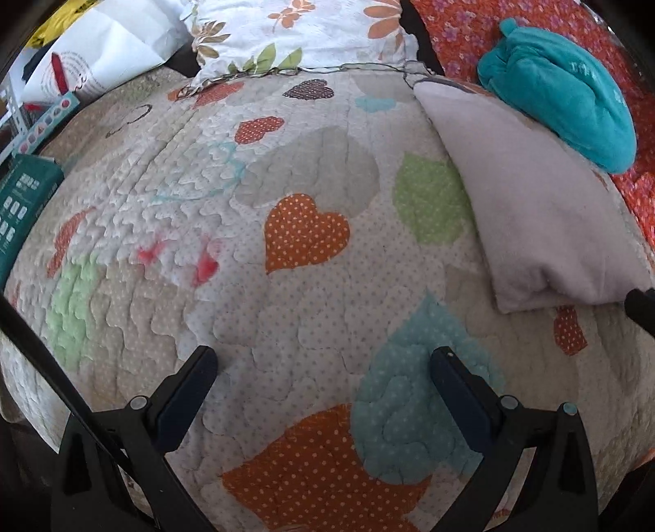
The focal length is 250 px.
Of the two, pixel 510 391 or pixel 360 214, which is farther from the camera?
pixel 360 214

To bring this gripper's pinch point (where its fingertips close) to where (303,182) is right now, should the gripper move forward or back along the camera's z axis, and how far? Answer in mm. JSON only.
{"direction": "forward", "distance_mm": 49}

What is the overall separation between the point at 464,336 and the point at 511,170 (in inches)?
4.08

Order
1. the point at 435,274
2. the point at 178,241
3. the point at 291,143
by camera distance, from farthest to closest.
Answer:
1. the point at 291,143
2. the point at 178,241
3. the point at 435,274

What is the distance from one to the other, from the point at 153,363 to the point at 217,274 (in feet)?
0.21

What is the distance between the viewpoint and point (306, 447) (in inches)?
3.63

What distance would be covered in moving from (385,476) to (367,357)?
59mm

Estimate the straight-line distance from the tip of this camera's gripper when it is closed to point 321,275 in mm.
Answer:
35

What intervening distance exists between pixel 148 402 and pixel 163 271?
0.10m

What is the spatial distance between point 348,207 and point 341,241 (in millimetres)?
29

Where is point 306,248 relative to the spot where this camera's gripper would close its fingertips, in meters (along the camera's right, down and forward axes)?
(-0.010, -0.050, 0.015)

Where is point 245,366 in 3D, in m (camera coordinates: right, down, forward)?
(-0.038, 0.044, 0.111)

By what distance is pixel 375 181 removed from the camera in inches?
6.86

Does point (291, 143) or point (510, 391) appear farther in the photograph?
point (291, 143)

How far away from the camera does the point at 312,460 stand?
0.292ft

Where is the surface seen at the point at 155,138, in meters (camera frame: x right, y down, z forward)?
(-0.226, -0.185, 0.246)

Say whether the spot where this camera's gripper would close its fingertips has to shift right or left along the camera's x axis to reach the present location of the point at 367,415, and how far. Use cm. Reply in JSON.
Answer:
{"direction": "right", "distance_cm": 2.0}

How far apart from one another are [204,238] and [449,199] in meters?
0.17

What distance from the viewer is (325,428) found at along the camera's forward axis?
0.10 m

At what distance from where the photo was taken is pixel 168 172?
208 millimetres

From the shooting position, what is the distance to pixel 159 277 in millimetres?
138

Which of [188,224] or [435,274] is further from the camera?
[188,224]

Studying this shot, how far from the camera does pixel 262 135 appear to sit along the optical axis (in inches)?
8.98

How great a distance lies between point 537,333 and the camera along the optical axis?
0.11 m

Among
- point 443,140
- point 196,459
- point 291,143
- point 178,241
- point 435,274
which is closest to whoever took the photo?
point 196,459

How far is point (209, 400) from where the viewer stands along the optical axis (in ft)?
0.34

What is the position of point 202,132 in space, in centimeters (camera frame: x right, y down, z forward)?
(-14.9, -17.5, 24.7)
